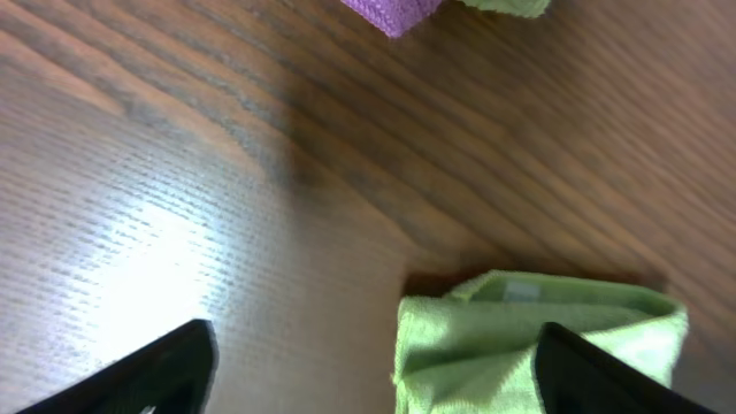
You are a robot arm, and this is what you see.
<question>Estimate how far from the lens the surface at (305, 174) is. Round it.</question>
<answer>6 inches</answer>
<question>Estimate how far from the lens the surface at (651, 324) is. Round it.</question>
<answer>7 inches</answer>
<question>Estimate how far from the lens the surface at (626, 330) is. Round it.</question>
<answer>7 inches</answer>
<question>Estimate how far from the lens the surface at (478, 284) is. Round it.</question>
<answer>7 inches</answer>
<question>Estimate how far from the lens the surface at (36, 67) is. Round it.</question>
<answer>5 inches</answer>
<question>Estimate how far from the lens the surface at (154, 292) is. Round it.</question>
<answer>6 inches</answer>
